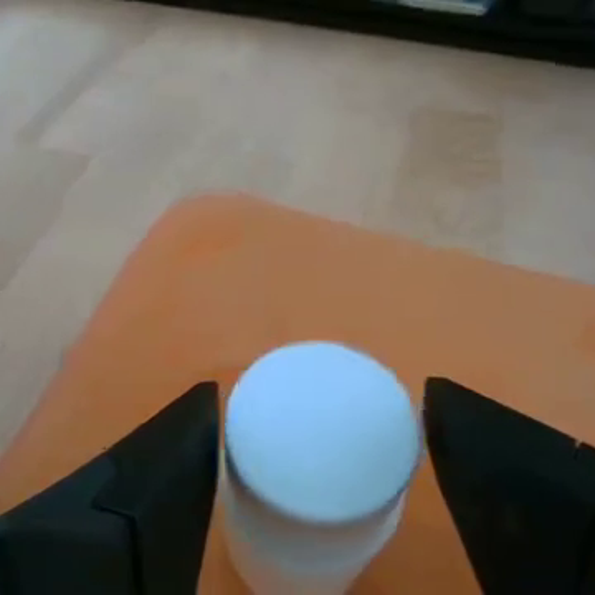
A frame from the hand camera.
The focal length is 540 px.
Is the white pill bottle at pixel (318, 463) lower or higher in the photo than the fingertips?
lower
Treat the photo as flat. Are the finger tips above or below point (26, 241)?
below
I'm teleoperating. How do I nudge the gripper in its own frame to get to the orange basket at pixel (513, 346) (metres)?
right 0.079, down 0.026, forward 0.081
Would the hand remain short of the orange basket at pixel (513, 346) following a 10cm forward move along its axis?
no
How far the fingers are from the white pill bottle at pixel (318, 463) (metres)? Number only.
0.021
